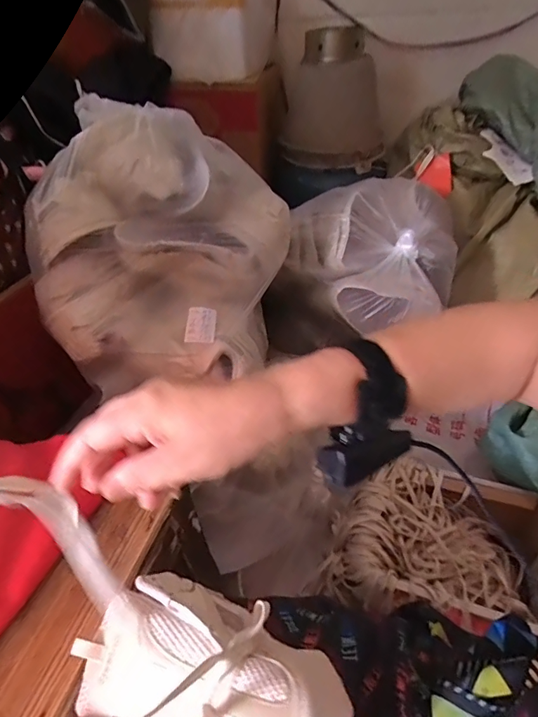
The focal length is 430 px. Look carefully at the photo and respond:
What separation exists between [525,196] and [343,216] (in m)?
0.59

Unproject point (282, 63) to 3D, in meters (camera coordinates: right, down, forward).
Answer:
(0.036, -0.772, 1.114)

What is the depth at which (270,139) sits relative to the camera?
1.02 meters

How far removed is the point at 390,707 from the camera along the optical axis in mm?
323

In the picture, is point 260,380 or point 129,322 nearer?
point 260,380

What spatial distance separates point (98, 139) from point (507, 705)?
0.69 meters

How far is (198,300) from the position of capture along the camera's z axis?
621 mm

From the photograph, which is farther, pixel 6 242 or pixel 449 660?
pixel 6 242

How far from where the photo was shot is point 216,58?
886mm

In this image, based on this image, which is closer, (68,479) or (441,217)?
(68,479)

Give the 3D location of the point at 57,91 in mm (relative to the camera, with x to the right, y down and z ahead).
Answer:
(-398, -502, 800)

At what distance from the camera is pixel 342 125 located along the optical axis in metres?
1.06

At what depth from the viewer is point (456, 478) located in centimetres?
78.7

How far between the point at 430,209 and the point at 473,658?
0.75 meters

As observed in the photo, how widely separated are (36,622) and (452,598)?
55.7cm

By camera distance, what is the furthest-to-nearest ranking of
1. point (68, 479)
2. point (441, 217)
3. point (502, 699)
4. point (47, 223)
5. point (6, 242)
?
1. point (441, 217)
2. point (6, 242)
3. point (47, 223)
4. point (502, 699)
5. point (68, 479)

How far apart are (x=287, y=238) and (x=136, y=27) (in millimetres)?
543

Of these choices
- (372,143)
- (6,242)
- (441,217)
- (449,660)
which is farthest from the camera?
(372,143)

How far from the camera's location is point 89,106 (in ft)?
1.82

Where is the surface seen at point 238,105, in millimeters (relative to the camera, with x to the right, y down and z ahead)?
(-66, -543, 912)

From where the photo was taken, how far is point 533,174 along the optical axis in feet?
3.30

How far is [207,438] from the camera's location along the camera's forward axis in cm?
25.4

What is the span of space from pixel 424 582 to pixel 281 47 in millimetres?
1233
